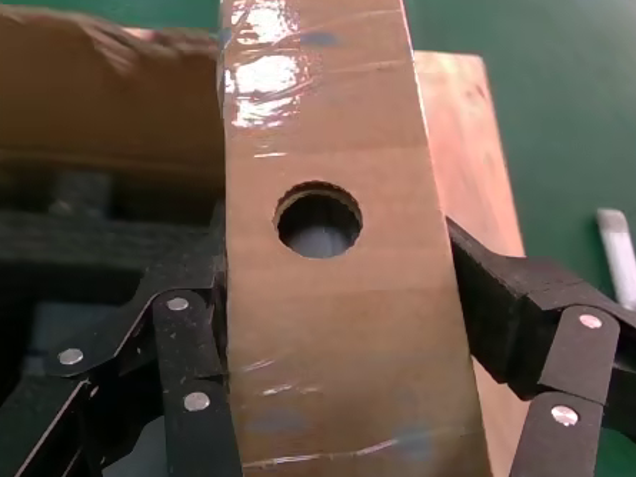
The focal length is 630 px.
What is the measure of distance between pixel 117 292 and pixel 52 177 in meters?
0.10

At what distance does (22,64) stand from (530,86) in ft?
5.08

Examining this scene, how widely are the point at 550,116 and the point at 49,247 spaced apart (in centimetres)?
149.9

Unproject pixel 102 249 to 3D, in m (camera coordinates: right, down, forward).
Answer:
(-0.159, 0.008, 0.453)

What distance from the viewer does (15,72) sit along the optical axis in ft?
1.19

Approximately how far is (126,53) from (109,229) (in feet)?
0.51

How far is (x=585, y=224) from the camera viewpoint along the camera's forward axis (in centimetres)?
157.4

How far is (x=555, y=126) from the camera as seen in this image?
1.65m

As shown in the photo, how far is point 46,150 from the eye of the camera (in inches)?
16.96

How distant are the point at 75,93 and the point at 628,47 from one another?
1840mm

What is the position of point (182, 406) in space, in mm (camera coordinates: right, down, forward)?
(-20, 25, 91)

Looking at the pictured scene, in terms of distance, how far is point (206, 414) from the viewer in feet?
0.29

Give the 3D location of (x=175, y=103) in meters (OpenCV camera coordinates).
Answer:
(-0.093, -0.087, 0.397)

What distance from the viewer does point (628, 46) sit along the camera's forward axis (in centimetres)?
182.1

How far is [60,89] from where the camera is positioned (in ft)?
1.24

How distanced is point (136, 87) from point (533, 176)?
1.37m

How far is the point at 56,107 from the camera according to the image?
393mm

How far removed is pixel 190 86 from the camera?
383 mm
